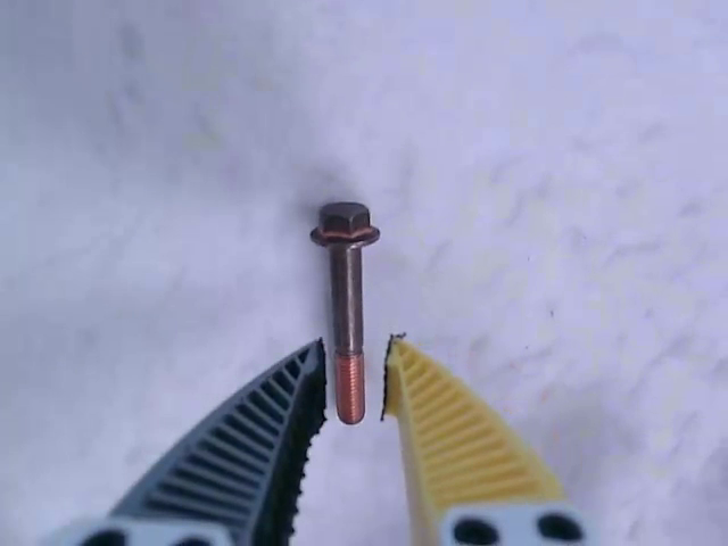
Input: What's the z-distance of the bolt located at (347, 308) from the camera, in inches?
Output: The estimated depth of the bolt located at (347, 308) from the camera is 6.3 inches.
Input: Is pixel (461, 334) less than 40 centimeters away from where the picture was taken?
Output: yes
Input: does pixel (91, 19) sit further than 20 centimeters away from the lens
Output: no
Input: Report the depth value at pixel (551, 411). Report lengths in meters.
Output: Relative to the camera, pixel (551, 411) sits at a depth of 0.186 meters.
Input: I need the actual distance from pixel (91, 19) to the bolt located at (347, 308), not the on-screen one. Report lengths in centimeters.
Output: As the crow flies, pixel (91, 19) to the bolt located at (347, 308) is 10.7 centimeters.
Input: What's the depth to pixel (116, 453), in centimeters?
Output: From the viewpoint of this photo, pixel (116, 453) is 17.1 centimeters away.
